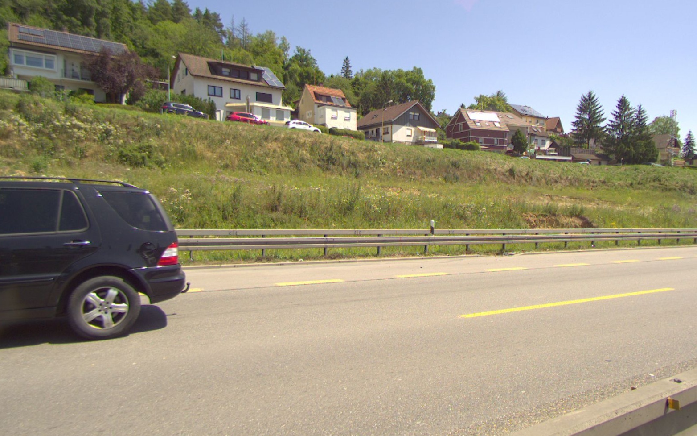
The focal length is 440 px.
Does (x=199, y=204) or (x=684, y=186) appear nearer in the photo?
(x=199, y=204)

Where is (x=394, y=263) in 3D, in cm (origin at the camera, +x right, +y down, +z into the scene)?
(131, 122, 1242)

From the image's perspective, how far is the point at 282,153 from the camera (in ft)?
124

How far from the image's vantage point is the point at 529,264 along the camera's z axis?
12.6 meters

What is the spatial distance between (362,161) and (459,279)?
33.1 m

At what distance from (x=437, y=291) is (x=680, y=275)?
7267mm

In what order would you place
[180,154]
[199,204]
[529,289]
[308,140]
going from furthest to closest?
1. [308,140]
2. [180,154]
3. [529,289]
4. [199,204]

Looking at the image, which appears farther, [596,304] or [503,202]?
[503,202]

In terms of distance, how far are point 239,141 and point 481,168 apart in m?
30.4

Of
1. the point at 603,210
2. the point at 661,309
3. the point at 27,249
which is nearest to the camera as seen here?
the point at 27,249

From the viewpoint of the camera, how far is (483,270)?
11.2m

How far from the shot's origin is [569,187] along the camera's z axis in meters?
61.4

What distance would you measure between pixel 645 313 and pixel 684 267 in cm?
772

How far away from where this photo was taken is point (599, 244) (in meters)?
20.1

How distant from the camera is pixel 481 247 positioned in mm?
17722

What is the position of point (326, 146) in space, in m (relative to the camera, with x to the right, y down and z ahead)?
(-2.03, -6.55, 41.62)

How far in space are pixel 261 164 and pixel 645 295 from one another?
30.7m

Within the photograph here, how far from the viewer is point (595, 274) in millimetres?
10641

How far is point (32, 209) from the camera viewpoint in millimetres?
2140

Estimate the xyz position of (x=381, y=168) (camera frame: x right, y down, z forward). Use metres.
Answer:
(3.26, -4.75, 43.30)

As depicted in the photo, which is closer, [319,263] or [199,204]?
[199,204]

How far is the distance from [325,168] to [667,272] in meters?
30.1

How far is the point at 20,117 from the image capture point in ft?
90.1
